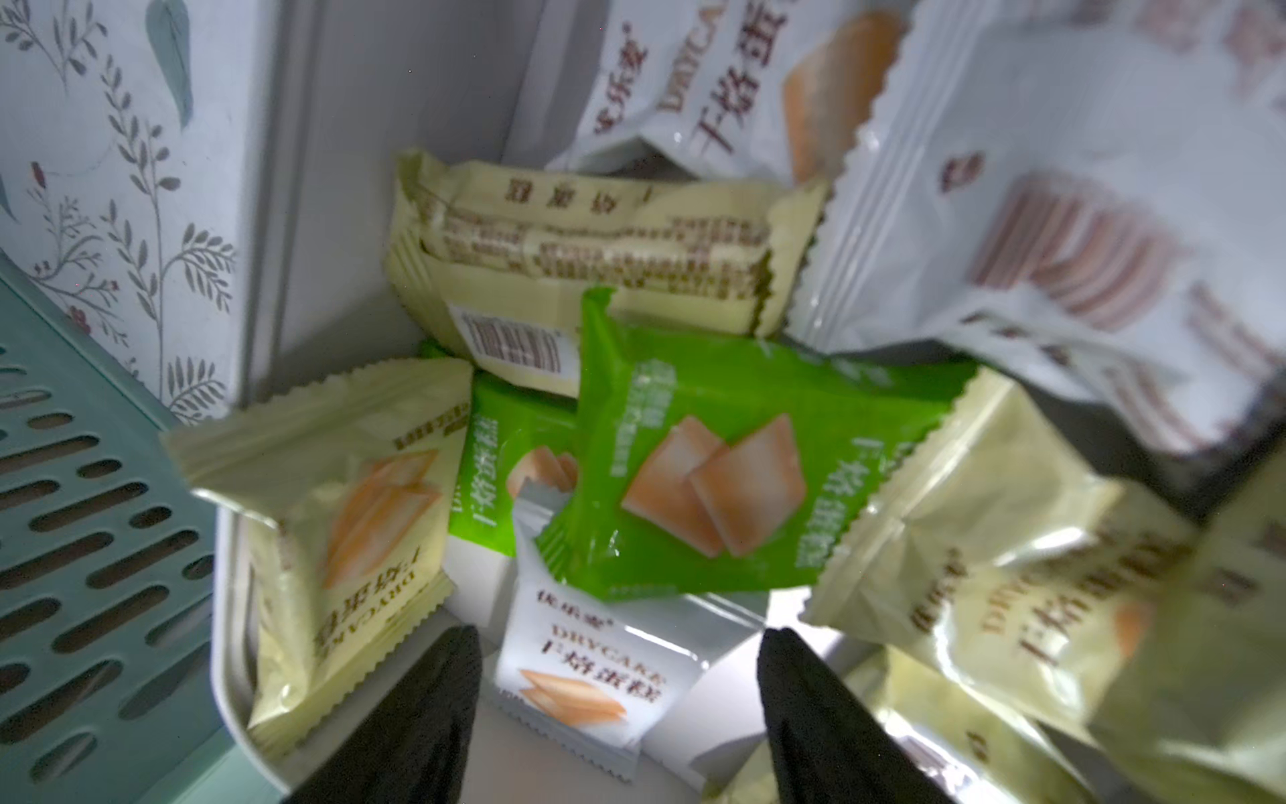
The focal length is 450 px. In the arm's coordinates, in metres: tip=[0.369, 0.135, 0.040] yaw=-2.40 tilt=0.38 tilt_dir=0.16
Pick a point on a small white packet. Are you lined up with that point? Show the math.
Small white packet: pixel (591, 668)
Spot straight below the gripper: (627, 649)
Gap right in the image ≈ -0.009 m
Gap up in the image ≈ -0.010 m
Image right, in the arm's axes = (cos(yaw), sin(yaw)) = (cos(-2.40), sin(-2.40)) = (-0.737, -0.675)
Image up, in the arm's axes = (-sin(yaw), cos(yaw)) = (0.675, -0.737)
Move = gap right × image right + gap up × image up = -0.009 × (-0.737, -0.675) + (-0.010) × (0.675, -0.737) = (0.000, 0.013) m
Goal = tip + move = (0.369, 0.135) + (0.000, 0.013) = (0.369, 0.148) m
Length of the move = √(0.000² + 0.013²) = 0.013 m
Lined up (within 0.02 m)? 0.013 < 0.02, so yes
